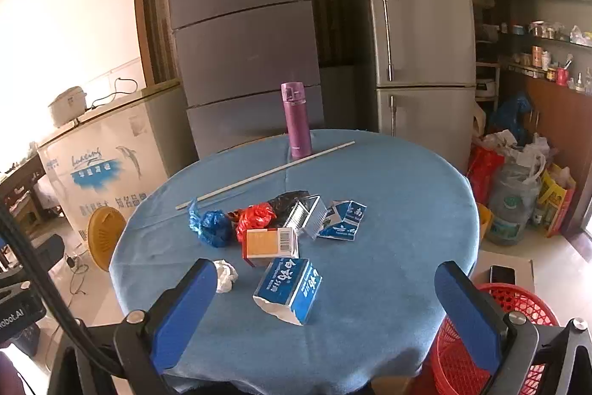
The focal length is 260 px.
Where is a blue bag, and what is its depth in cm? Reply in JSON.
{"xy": [211, 225], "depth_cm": 43.3}
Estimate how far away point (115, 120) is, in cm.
94.8
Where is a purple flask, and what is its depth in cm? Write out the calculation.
Pixel: (296, 120)
Opposite edges: (291, 81), (301, 158)
Size in the image = √((301 - 291)² + (158 - 81)²) = 78 px
Physical size ≈ 22.1 cm
Depth = focal length × physical size / size in the image = 260 × 22.1 / 78 = 73.7 cm
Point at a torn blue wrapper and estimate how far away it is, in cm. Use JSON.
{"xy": [345, 220], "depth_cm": 47.1}
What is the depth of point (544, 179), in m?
0.99
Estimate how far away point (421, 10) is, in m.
0.86
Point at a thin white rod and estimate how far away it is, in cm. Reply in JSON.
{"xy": [264, 174], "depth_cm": 69.2}
